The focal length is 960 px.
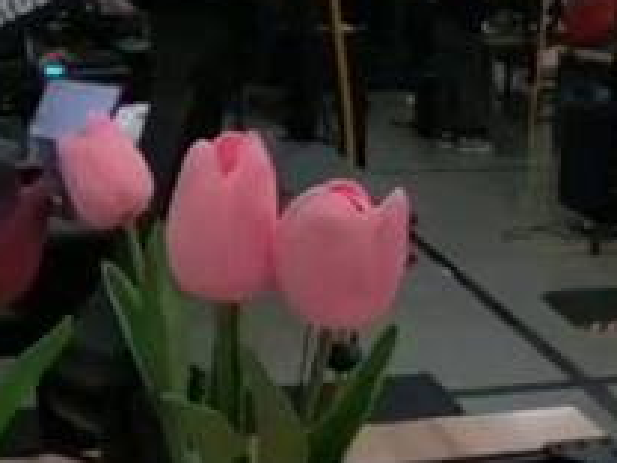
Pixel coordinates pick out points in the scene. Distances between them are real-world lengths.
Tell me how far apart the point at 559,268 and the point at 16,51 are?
375.9 cm

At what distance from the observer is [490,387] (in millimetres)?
2921

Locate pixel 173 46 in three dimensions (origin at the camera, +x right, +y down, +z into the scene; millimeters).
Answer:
(-84, -114, 623)

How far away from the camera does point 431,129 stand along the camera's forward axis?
5.673 metres

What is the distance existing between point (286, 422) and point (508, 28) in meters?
5.351

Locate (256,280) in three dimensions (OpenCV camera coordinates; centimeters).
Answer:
(-1.4, 1.4, 27.3)

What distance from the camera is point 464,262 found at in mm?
4188

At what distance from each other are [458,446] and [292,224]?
1.846 ft

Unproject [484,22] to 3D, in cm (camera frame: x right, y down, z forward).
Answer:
(97.4, -113.2, 545.0)

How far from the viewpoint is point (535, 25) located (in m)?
5.254

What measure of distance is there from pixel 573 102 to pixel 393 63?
114.8cm

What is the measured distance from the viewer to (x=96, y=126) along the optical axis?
40.4 cm

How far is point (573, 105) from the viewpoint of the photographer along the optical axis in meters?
4.843

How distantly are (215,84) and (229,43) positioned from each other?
2.8 centimetres

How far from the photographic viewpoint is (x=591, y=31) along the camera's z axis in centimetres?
511.0

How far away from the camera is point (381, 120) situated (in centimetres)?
592.7

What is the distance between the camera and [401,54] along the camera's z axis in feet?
18.278

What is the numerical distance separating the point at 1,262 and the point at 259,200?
0.150 metres
